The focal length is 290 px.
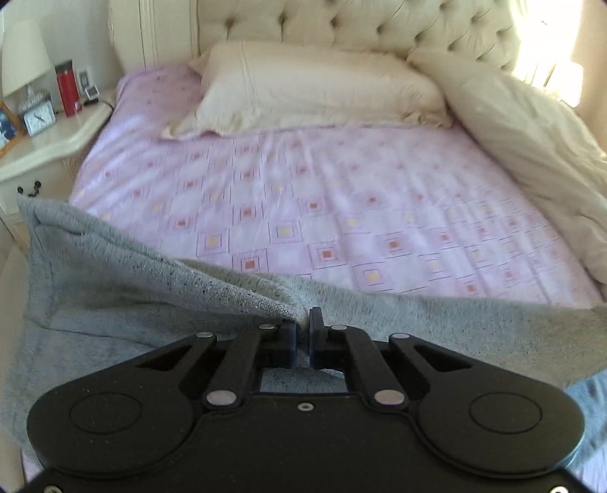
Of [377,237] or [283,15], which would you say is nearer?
[377,237]

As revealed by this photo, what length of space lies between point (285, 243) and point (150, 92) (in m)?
0.645

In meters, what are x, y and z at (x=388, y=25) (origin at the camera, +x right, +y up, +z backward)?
(0.276, 0.725, -0.699)

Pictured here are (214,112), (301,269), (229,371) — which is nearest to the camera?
(229,371)

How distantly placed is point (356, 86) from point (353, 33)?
369 millimetres

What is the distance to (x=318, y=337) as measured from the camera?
0.105 meters

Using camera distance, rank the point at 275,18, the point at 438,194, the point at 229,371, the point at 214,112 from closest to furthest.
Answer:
the point at 229,371 → the point at 438,194 → the point at 214,112 → the point at 275,18

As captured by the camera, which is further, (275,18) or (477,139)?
(275,18)

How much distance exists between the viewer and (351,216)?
37.4 centimetres

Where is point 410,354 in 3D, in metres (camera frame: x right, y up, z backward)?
(0.033, -0.033, -0.079)

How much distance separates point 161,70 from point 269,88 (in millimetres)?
471

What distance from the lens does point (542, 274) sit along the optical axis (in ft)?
1.108

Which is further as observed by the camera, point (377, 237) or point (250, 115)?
point (250, 115)

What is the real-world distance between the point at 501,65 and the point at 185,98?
1234 millimetres

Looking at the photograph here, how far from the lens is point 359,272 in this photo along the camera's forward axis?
31.7cm

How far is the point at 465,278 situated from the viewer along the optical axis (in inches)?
12.71

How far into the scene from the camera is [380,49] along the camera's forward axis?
2.495 feet

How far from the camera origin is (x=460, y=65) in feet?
1.924

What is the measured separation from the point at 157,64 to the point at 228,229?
745 millimetres

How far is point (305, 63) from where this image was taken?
1.737 ft

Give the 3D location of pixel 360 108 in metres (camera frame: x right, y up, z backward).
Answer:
(0.125, 0.304, -0.572)

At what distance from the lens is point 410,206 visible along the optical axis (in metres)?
0.400

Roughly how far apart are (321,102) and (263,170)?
23.9 centimetres
